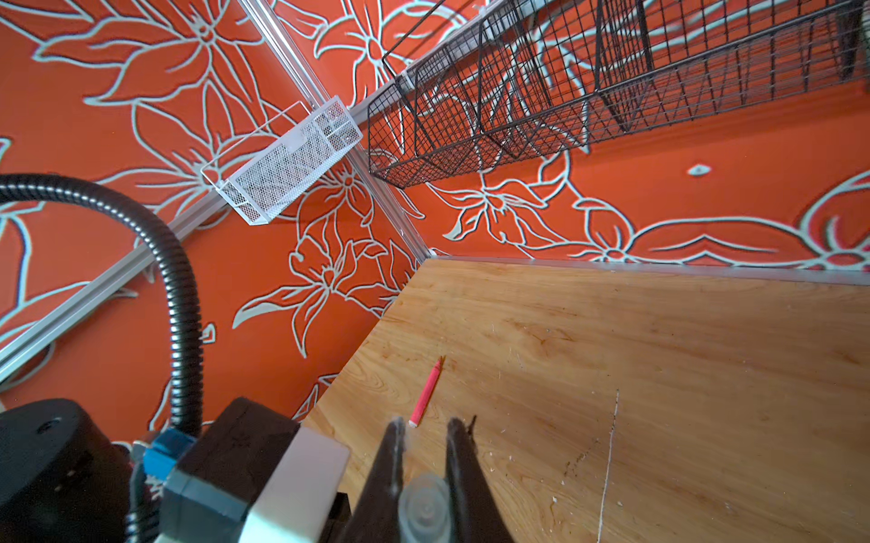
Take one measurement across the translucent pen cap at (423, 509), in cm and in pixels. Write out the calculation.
True size ~ 1.1 cm
Edges: (398, 511), (450, 507)
Apparent size = sqrt((450 - 398)**2 + (511 - 507)**2) = 52 px
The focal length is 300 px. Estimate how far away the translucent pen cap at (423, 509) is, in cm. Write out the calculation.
Distance from the camera = focal length * true size / apparent size = 300 * 1.1 / 52 = 6.3 cm
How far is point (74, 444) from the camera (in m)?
0.129
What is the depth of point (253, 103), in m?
0.626
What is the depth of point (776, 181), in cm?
33.7
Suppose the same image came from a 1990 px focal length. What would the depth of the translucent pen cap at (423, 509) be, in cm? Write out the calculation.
Distance from the camera = focal length * true size / apparent size = 1990 * 1.1 / 52 = 42.1 cm
